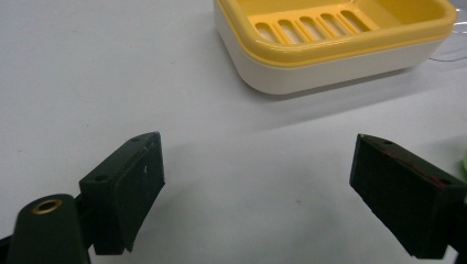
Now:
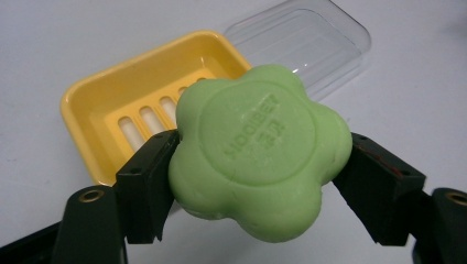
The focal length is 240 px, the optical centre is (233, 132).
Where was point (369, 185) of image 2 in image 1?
on the gripper
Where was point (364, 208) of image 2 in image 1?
on the gripper
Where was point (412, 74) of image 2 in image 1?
out of view
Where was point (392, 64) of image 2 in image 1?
out of view
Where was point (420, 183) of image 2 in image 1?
on the gripper
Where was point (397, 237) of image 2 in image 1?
on the gripper
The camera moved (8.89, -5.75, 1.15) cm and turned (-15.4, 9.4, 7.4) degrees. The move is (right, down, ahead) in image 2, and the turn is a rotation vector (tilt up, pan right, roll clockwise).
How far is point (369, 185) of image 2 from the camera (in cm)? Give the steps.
Same point in image 1: it moves with the camera, so can't triangulate
Estimated depth ≈ 8.0 cm
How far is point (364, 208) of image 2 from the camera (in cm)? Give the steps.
Same point in image 1: it moves with the camera, so can't triangulate
Estimated depth ≈ 8.3 cm
